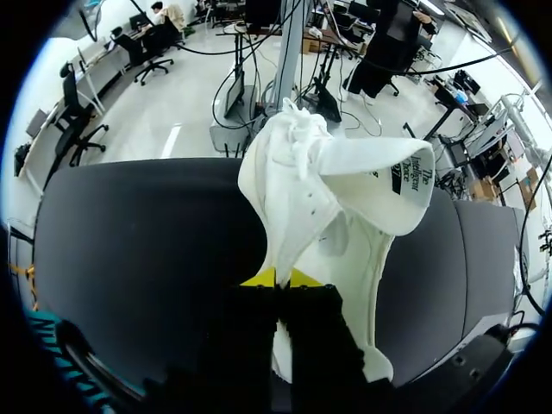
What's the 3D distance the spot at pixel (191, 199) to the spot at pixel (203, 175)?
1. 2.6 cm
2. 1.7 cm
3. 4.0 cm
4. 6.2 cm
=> 3
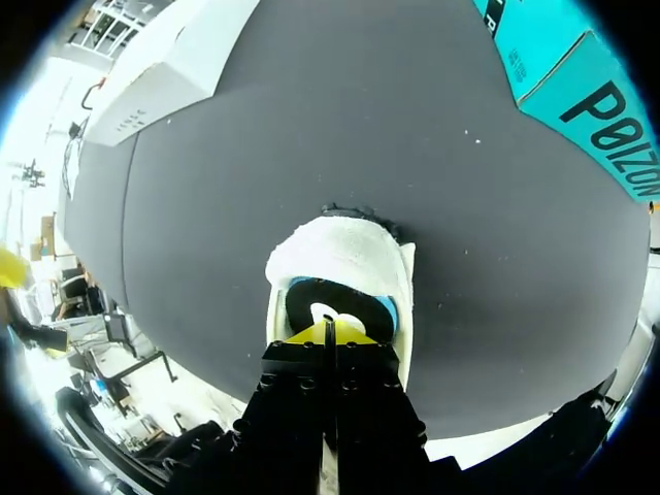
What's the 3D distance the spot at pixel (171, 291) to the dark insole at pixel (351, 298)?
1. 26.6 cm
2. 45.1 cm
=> 1
